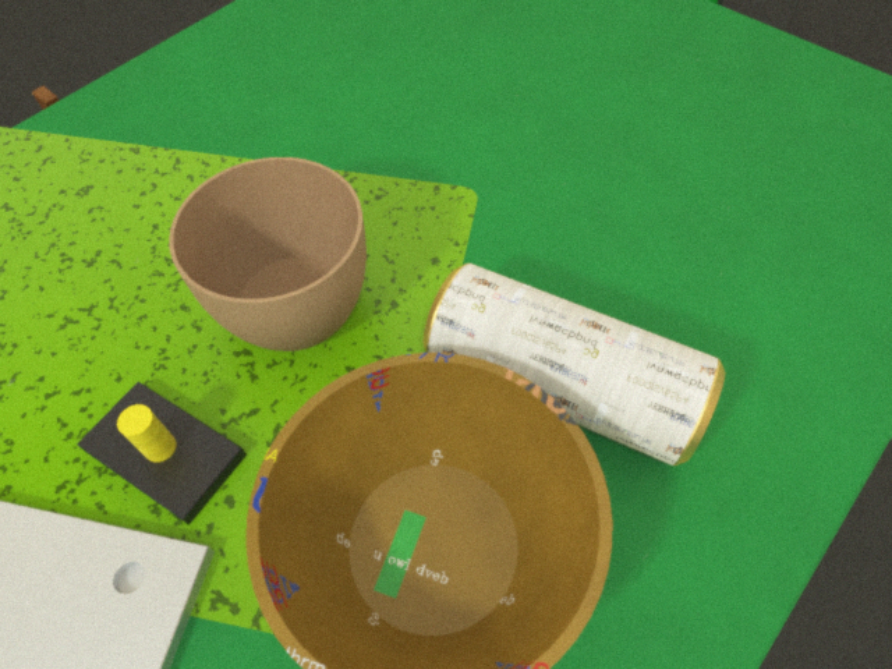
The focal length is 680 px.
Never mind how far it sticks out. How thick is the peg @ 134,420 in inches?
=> 0.6
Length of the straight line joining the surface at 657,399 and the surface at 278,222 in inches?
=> 8.8
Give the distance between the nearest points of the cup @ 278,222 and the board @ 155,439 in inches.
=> 1.8
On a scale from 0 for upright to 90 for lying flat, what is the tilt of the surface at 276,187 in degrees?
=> 4
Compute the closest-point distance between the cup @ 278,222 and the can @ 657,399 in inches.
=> 1.6
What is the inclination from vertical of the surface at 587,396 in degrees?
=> 32
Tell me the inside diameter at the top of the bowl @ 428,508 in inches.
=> 5.1
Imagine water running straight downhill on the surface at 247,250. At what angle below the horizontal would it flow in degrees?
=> 69
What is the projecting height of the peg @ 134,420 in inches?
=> 1.2
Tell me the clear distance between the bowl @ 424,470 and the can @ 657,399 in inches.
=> 0.5
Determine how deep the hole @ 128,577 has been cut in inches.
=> 0.2
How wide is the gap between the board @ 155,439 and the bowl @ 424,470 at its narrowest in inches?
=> 1.9
